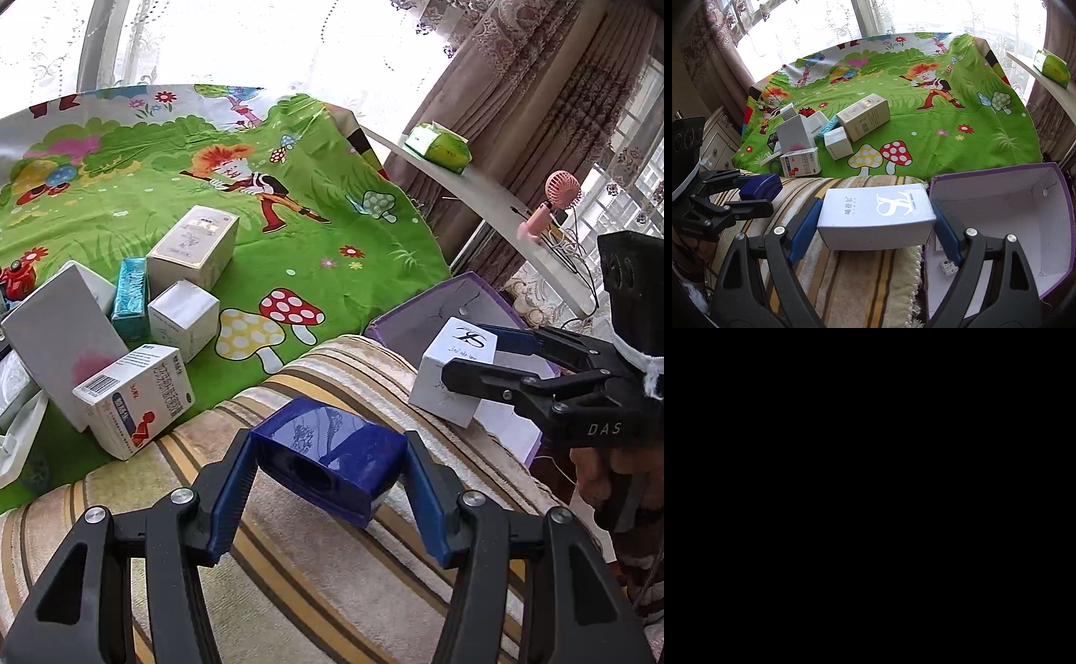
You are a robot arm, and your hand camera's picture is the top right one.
> What's the small white cube box @ column 839, row 143's width? Measure in inches. Number only.
1.7
> How far do you reckon the beige box @ column 864, row 116 is from the small white cube box @ column 839, row 143? Measure in inches. Number only.
2.8
> Range to the small white cube box @ column 839, row 143? Measure in inches. Number only.
10.4
> What distance is the beige box @ column 864, row 116 from the camera at? Measure in inches. Number only.
11.2
